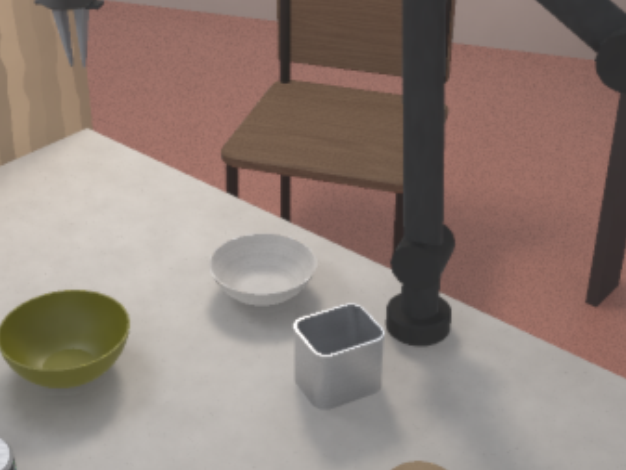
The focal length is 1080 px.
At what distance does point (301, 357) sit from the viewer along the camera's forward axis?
135.8 cm

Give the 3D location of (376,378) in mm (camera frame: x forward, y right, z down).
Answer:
(1371, 80, 180)

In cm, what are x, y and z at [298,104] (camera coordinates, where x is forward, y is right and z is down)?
(251.5, -3.5, -30.5)

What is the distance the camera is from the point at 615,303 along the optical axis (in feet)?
8.685

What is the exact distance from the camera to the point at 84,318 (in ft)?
4.792

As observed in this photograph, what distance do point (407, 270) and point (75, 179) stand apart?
692 mm

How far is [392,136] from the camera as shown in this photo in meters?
2.386

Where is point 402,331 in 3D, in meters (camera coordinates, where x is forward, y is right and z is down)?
(1.456, 0.120, 0.129)

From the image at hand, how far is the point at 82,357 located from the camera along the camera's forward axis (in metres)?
1.431

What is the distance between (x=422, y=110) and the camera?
1295 mm

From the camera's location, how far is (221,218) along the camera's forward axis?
173.3cm

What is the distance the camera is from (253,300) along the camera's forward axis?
4.896ft

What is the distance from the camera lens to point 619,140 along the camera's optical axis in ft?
7.835
